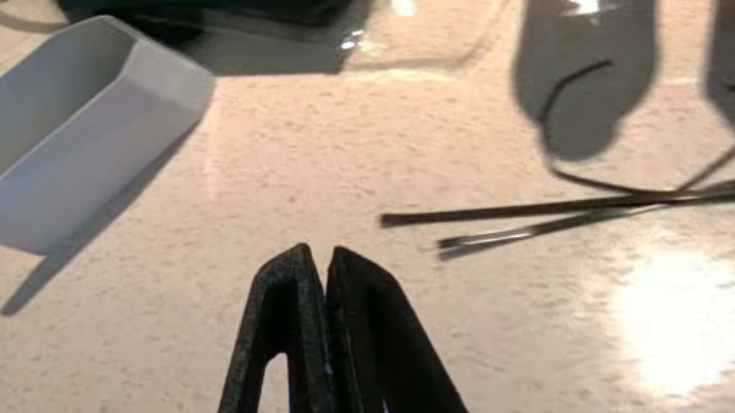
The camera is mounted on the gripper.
Please report the distance between the lens and the point at (671, 365).
About 38.4 cm from the camera.
what is distance of the point at (502, 113) to the camera
48.8 cm, roughly.
If you measured straight from the point at (679, 310) to the point at (615, 122) with a ruler, what would you get?
Best guess: 11.0 cm.
